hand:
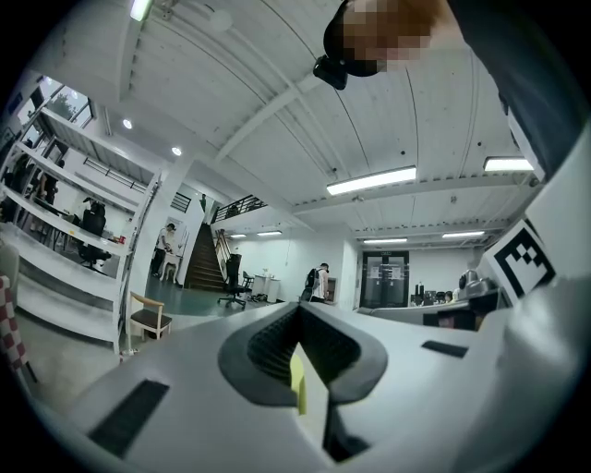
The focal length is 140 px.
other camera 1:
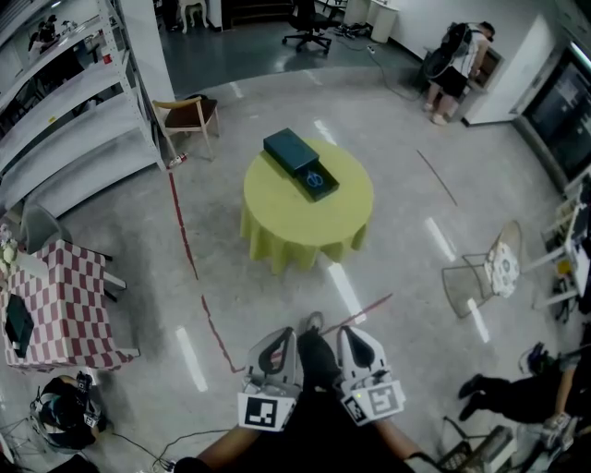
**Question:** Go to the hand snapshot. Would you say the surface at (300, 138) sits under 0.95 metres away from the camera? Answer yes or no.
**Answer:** no

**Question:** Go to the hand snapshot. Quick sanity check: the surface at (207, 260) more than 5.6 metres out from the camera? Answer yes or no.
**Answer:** no

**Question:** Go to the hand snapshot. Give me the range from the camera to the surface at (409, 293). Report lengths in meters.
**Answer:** 3.65 metres

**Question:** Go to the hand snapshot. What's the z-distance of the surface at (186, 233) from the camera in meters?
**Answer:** 3.29 metres

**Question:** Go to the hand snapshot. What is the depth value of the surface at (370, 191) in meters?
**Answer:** 2.14 metres

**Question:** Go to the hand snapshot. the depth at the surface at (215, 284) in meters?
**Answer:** 3.46 metres

